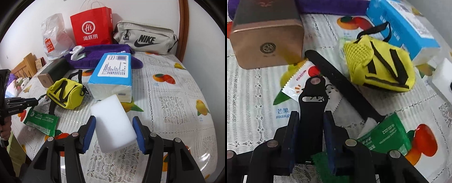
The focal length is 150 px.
(1) Depth estimate for the black strap near x=337, y=79, please.
a. 3.6 in b. 7.0 in
Solution: b
(2) How much distance lies between the small white sachet near x=298, y=82 and the spot at x=383, y=67, point to point?
a. 2.8 in b. 4.1 in c. 9.0 in d. 6.1 in
Solution: b
(3) please estimate depth for the bronze box near x=265, y=25
a. 4.6 in b. 2.4 in c. 1.3 in d. 8.7 in
Solution: a
(4) Camera distance of the small white sachet near x=298, y=82?
a. 9.9 in b. 6.4 in
Solution: b
(5) What's the distance to the spot at x=432, y=53 from the camera position?
a. 9.4 in b. 6.3 in
Solution: a
(6) Which has more distance from the camera: the spot at x=339, y=158 or the spot at x=412, y=126?
a. the spot at x=412, y=126 b. the spot at x=339, y=158
Solution: a
(7) I want to know how far the spot at x=383, y=67 is from the camera.
a. 3.6 in b. 1.9 in c. 6.9 in d. 13.1 in
Solution: c
